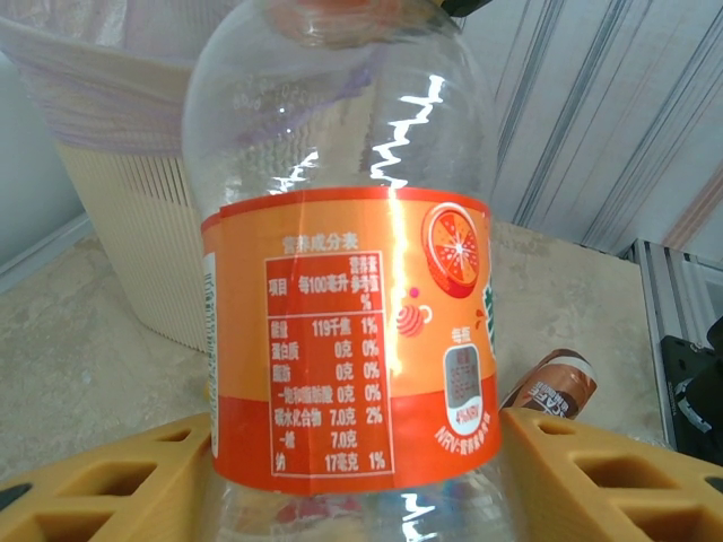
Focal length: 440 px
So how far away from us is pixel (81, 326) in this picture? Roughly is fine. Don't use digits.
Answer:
eighteen inches
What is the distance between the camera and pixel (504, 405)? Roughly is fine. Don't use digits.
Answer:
sixteen inches
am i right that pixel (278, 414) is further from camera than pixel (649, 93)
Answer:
no
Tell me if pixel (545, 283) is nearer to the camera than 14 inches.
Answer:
no
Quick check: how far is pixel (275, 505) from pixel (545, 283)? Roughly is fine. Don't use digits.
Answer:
twenty-three inches
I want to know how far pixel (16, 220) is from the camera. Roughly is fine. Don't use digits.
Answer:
twenty-two inches
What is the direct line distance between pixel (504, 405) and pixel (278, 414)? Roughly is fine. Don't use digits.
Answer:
fifteen inches
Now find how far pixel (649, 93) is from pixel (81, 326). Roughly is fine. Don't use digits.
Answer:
twenty-nine inches
